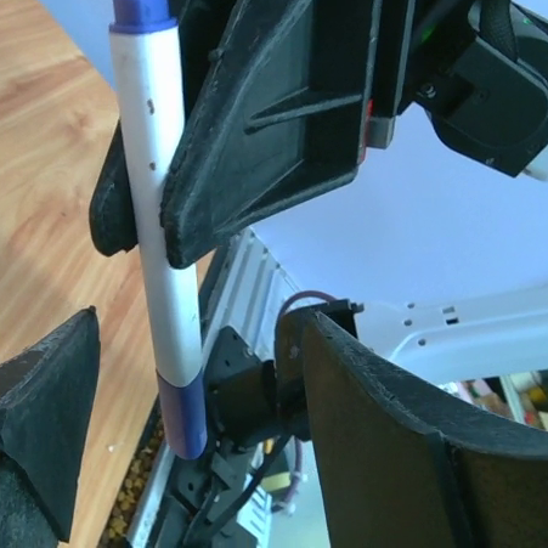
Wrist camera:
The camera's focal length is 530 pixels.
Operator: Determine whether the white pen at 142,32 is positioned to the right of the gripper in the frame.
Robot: no
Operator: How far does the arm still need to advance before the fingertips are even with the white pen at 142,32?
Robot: 0.4 in
